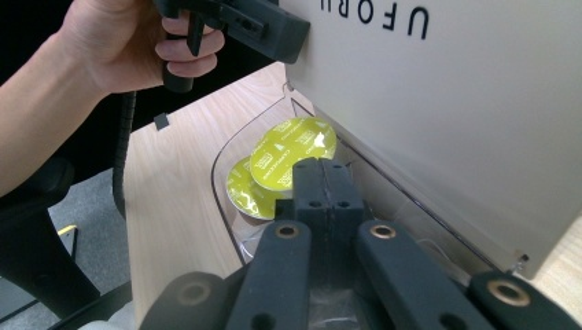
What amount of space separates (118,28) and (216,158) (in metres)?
0.203

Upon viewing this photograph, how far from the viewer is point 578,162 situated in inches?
2.66

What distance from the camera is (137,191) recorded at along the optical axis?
0.371 meters

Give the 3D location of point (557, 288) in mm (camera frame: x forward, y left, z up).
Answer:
(190, -171, -79)

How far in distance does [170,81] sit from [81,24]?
0.068m

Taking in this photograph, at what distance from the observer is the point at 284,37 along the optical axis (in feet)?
0.482

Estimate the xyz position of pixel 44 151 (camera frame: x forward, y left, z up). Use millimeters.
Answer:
(270, 224, 12)

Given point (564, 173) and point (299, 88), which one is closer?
point (564, 173)

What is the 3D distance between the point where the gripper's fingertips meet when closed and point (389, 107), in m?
0.043

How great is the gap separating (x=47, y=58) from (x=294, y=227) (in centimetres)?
24.4

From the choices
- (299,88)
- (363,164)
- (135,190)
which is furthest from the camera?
(135,190)

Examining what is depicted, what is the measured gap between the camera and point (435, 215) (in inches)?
4.62

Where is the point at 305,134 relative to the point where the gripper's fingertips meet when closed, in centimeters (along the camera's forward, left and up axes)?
(6.2, 0.0, 2.4)

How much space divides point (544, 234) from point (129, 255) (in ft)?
1.077

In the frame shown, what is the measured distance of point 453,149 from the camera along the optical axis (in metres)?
0.098

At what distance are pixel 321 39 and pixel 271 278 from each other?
12.1cm

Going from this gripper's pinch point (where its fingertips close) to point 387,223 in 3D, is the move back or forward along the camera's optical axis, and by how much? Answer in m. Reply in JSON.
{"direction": "back", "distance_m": 0.036}

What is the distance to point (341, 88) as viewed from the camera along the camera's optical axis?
0.478ft

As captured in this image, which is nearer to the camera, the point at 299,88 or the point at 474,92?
the point at 474,92

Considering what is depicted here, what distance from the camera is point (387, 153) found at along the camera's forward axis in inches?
5.14

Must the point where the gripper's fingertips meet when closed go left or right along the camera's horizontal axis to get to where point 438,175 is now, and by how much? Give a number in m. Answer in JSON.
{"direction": "right", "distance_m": 0.045}

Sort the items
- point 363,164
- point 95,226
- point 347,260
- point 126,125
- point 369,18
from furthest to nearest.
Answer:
point 95,226
point 126,125
point 363,164
point 369,18
point 347,260

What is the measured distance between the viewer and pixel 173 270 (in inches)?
10.81

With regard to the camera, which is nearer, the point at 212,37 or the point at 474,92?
the point at 474,92

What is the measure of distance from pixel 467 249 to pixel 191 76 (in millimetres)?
218

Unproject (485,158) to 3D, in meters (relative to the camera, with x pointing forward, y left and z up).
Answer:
(0.089, -0.058, 0.002)

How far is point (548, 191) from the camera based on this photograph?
0.075m
